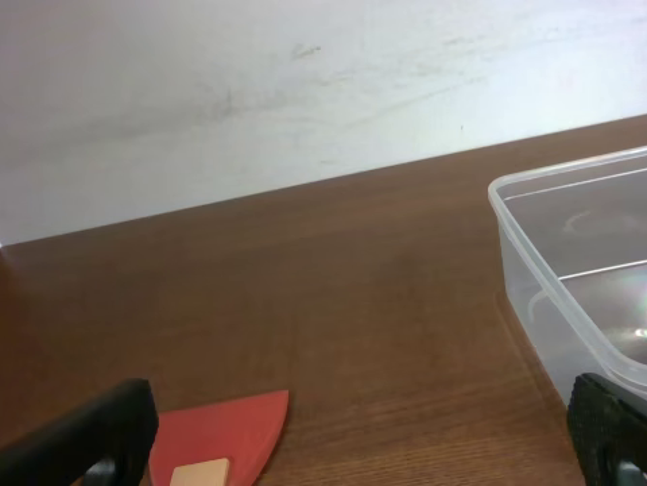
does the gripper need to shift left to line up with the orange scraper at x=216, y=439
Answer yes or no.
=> yes
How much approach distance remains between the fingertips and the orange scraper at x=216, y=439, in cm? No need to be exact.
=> 13 centimetres
